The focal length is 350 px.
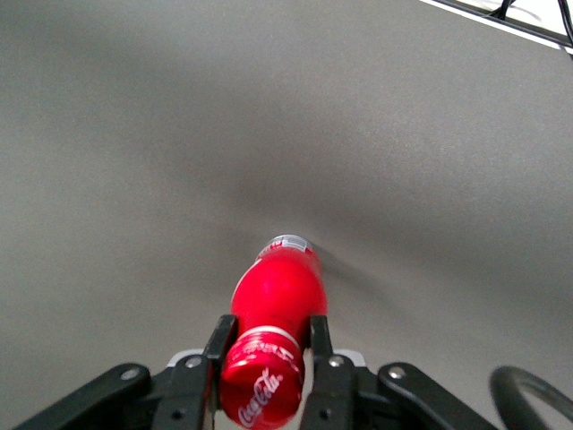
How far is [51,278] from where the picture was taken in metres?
0.294

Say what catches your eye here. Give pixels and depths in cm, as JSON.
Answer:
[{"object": "coke bottle", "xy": [273, 335], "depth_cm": 12.4}]

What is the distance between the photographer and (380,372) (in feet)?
0.342

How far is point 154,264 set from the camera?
11.45 inches

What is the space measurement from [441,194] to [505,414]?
198 millimetres

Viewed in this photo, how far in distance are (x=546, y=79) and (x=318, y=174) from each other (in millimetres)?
194

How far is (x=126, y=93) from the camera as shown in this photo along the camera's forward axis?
0.915ft

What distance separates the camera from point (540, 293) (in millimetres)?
285

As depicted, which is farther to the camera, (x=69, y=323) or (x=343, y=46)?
(x=69, y=323)

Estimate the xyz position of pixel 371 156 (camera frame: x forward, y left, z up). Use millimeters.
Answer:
(278, -65, 48)

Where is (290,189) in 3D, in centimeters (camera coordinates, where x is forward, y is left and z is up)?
(28.2, 0.0, 2.1)

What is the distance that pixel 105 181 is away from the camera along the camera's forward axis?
28.6cm

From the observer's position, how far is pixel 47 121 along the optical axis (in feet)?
0.927

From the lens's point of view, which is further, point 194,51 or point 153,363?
point 153,363

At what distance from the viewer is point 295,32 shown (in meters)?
0.271

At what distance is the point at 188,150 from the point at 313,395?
237 millimetres

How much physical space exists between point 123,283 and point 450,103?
309 mm
